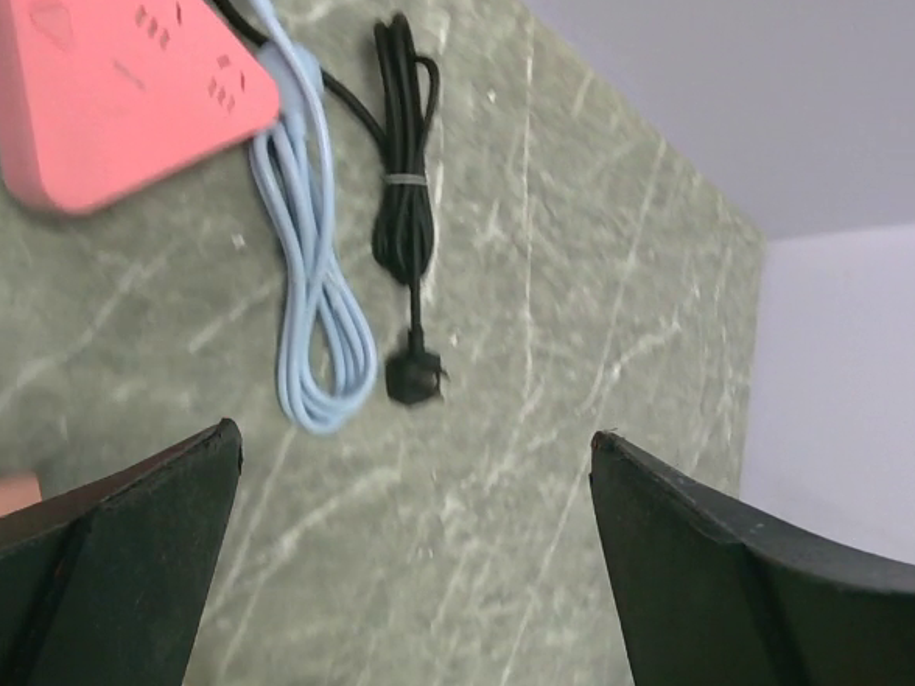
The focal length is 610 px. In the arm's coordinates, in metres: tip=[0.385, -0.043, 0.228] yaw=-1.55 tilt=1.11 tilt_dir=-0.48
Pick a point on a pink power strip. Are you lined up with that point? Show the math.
Pink power strip: at (114, 86)
Going straight down, the gripper lands at: (133, 409)
Error right in the image ≈ -0.027 m
Error up in the image ≈ 0.136 m
Image right, in the arm's axes = (cos(yaw), sin(yaw)) = (cos(-1.55), sin(-1.55)) = (0.021, -1.000)
Image up, in the arm's axes = (-sin(yaw), cos(yaw)) = (1.000, 0.021)
Move = error right × image right + error up × image up = -0.027 × (0.021, -1.000) + 0.136 × (1.000, 0.021) = (0.135, 0.030) m
Target = tip + move = (0.385, -0.043) + (0.135, 0.030) = (0.520, -0.013) m
Distance to move = √(0.135² + 0.030²) = 0.138 m
Lined up (within 0.02 m)? 0.138 ≥ 0.02, so no
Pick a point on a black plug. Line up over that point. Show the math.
Black plug: at (416, 377)
Going straight down, the gripper lands at: (133, 409)
Error right in the image ≈ 0.167 m
Error up in the image ≈ 0.019 m
Image right, in the arm's axes = (cos(yaw), sin(yaw)) = (cos(-1.55), sin(-1.55)) = (0.021, -1.000)
Image up, in the arm's axes = (-sin(yaw), cos(yaw)) = (1.000, 0.021)
Move = error right × image right + error up × image up = 0.167 × (0.021, -1.000) + 0.019 × (1.000, 0.021) = (0.023, -0.167) m
Target = tip + move = (0.385, -0.043) + (0.023, -0.167) = (0.408, -0.210) m
Distance to move = √(0.023² + (-0.167)²) = 0.169 m
Already lined up (within 0.02 m)? 0.169 ≥ 0.02, so no
